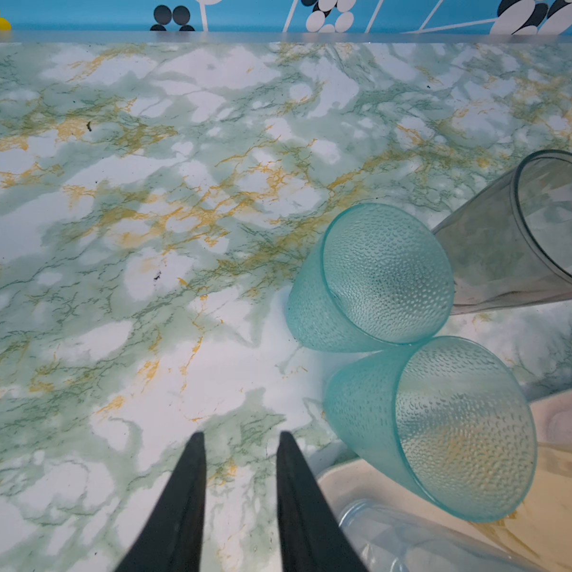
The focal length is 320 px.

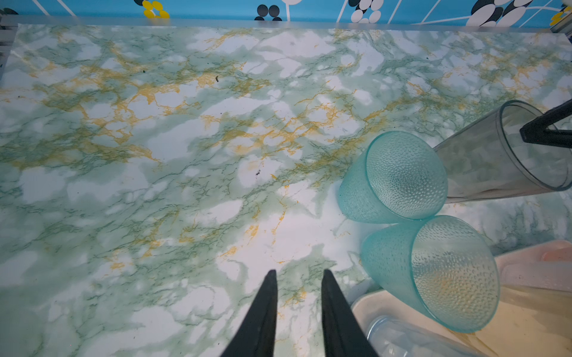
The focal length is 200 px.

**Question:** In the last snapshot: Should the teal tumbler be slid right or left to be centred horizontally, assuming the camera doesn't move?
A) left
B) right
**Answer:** A)

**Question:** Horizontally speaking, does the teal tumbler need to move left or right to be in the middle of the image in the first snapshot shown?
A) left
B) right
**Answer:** A)

